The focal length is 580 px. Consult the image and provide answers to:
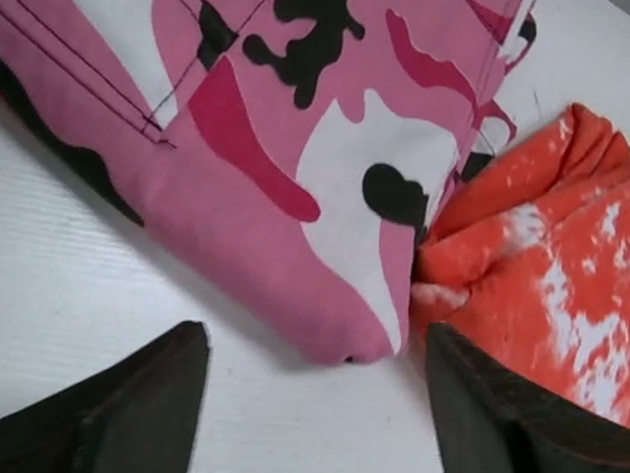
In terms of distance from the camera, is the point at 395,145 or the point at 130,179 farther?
the point at 395,145

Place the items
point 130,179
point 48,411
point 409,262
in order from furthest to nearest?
point 409,262 → point 130,179 → point 48,411

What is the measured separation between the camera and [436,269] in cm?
29.8

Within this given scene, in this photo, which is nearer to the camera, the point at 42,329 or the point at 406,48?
the point at 42,329

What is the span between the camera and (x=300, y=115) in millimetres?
281

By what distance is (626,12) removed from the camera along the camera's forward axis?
0.504m

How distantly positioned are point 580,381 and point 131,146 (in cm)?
29.5

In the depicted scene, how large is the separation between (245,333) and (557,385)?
0.195m

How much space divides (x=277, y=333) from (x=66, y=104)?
14.0cm

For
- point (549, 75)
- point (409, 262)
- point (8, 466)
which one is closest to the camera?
point (8, 466)

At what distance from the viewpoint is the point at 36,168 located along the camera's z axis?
246mm

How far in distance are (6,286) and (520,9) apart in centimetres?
31.2

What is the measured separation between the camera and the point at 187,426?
0.422 ft

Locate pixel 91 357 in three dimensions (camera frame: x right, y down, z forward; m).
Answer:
(-0.095, 0.051, 0.247)

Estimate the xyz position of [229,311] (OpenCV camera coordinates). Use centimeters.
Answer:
(-4.1, 3.6, 28.1)

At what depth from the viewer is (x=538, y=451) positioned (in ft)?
0.217

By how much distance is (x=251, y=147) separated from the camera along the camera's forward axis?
26.5cm

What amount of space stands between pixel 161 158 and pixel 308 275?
0.079 m

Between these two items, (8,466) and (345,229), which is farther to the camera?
(345,229)

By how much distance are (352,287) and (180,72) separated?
0.385 feet

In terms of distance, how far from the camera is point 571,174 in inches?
15.68

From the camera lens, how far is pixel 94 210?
255 millimetres

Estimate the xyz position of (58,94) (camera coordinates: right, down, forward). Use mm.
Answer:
(-96, -53, 225)
